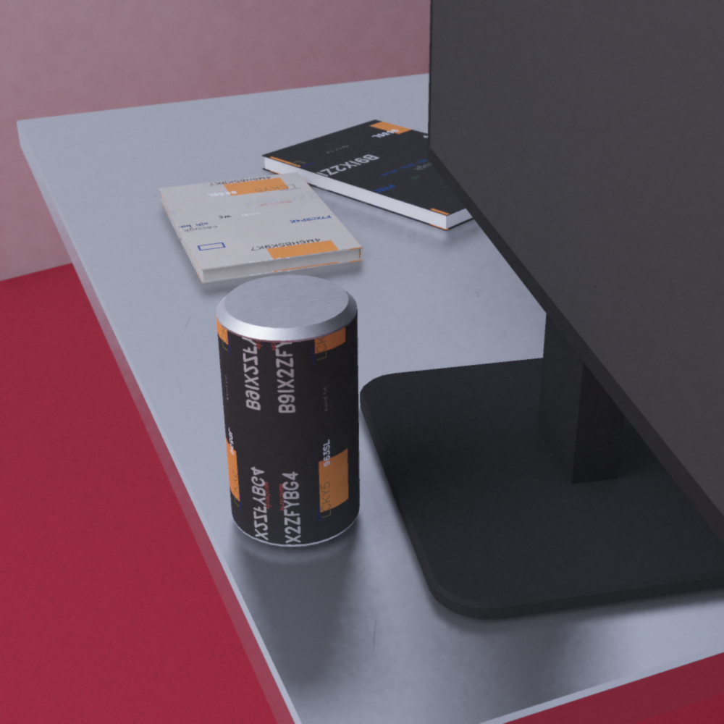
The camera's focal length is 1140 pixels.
Operator: What distance separates the book located at (257, 227) from the camera? No need to be exact.
Robot: about 0.91 metres
Operator: Tell me whether point (76, 555) is closer to the camera than the can located at (291, 408).
Robot: no
Operator: Any idea how far the can located at (291, 408) is from point (570, 35)? No need to be exact.
Robot: about 0.21 metres
Operator: What's the as-the-crow-flies distance from the book located at (257, 227) to point (565, 258)? No need to be exact.
Robot: about 0.41 metres
Operator: How far into the scene is point (304, 271), counting from the camera? No need to be exact.
Robot: about 0.86 metres
